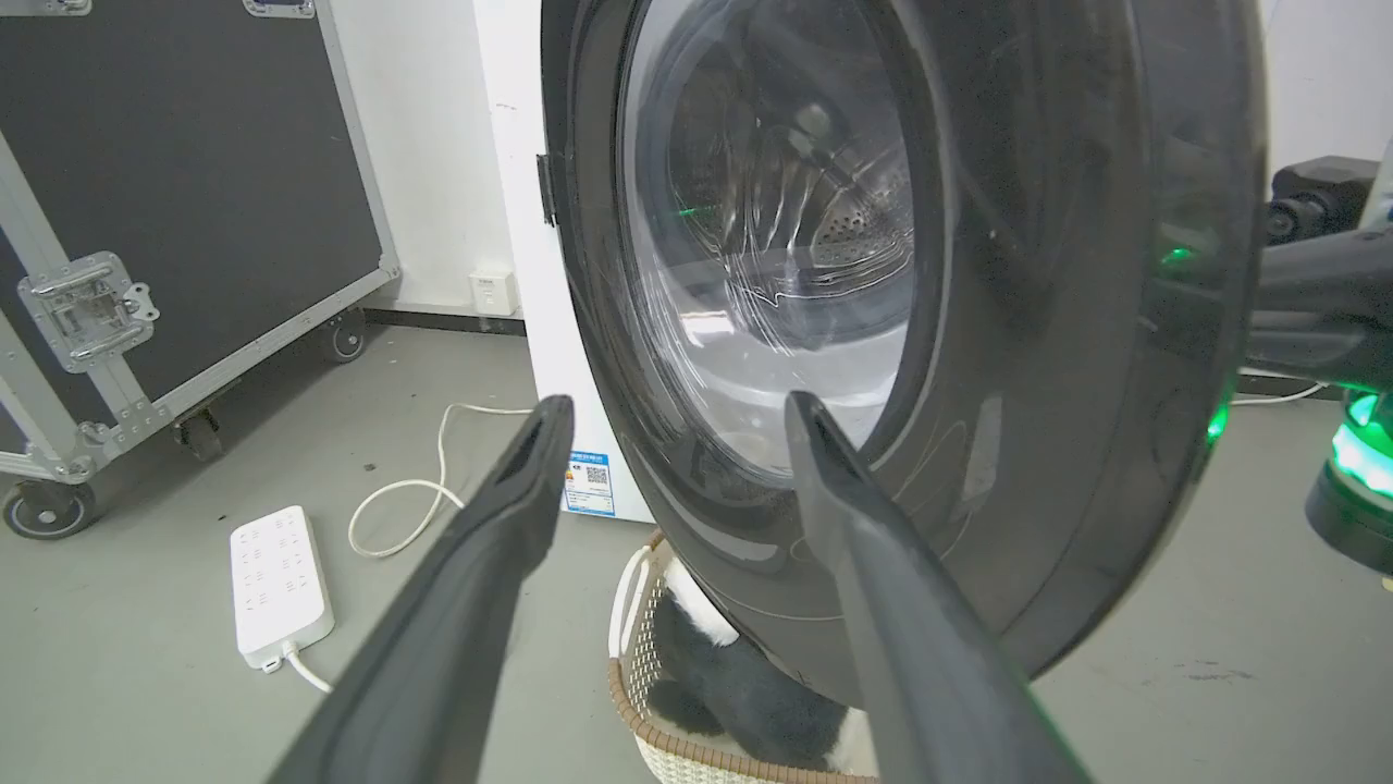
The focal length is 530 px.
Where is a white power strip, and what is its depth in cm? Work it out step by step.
Pixel: (283, 613)
Edges: (234, 601), (323, 578)
Apparent span = sqrt((323 - 234)^2 + (601 - 578)^2) = 92 px
Physical span ≈ 10.6 cm
Depth = focal length * physical span / apparent span = 530 * 10.6 / 92 = 61.1 cm
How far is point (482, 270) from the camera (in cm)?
121.1
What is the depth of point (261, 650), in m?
0.582
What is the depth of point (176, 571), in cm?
71.2
